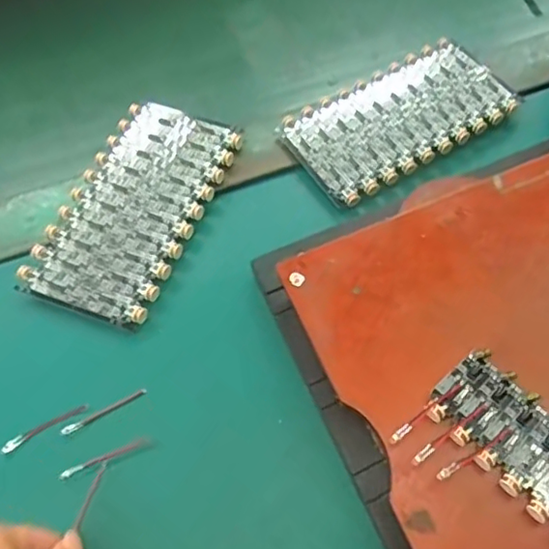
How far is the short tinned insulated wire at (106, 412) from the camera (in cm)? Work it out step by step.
Edges: (60, 434), (146, 391)
Real span ~ 5.4 cm
Span in pixels = sqrt((146 - 60)**2 + (434 - 391)**2) = 96 px
Focal length ~ 600 px
Distance from the camera = focal length * real span / span in pixels = 600 * 5.4 / 96 = 33.8 cm
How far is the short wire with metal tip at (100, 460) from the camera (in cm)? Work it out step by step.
Edges: (59, 476), (150, 440)
Real span ~ 5.3 cm
Span in pixels = sqrt((150 - 59)**2 + (476 - 440)**2) = 98 px
Distance from the camera = focal length * real span / span in pixels = 600 * 5.3 / 98 = 32.4 cm
